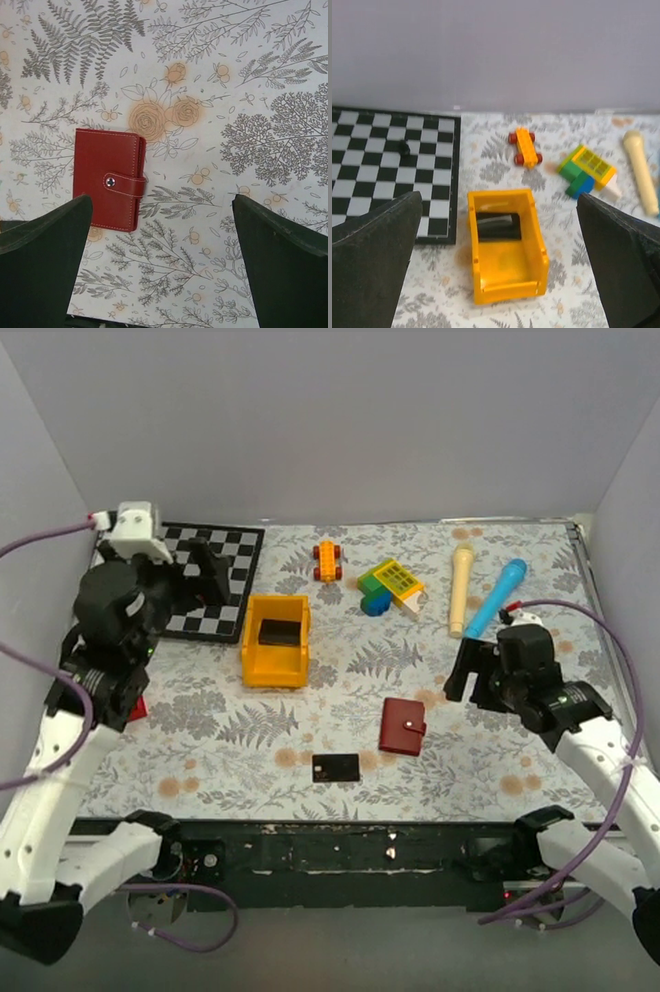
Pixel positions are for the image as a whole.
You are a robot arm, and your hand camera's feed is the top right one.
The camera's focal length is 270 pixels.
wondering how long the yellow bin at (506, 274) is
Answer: The overall length of the yellow bin at (506, 274) works out to 18.2 centimetres.
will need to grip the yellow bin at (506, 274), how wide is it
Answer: The yellow bin at (506, 274) is approximately 12.0 centimetres in width.
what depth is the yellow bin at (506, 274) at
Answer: The distance between the lens and the yellow bin at (506, 274) is 48.1 centimetres.
